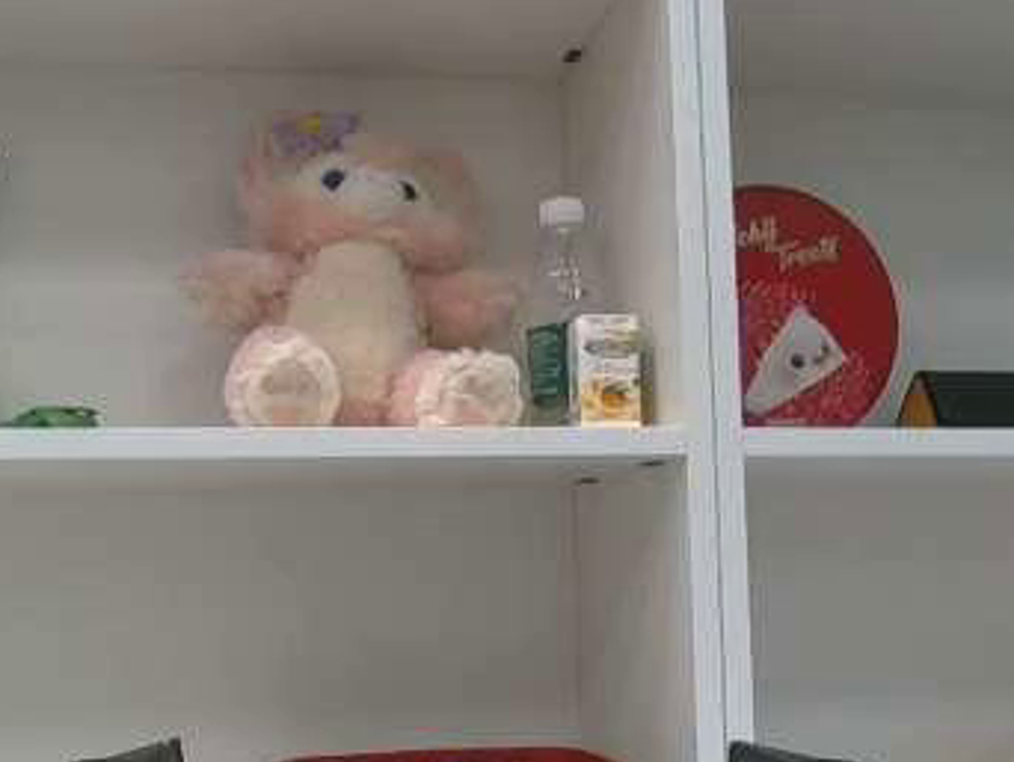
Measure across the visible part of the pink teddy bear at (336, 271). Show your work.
Physical size ≈ 20.6 cm
Endpoints: (197, 271), (481, 271)
Apparent size = 481 − 197 = 284 px
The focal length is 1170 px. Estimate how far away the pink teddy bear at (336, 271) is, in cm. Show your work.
Distance = focal length × physical size / apparent size = 1170 × 20.6 / 284 = 84.9 cm
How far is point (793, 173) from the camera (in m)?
0.983
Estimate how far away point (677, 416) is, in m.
0.723
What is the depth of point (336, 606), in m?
0.898
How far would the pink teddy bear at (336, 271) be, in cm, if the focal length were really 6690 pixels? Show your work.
Distance = focal length × physical size / apparent size = 6690 × 20.6 / 284 = 485.3 cm
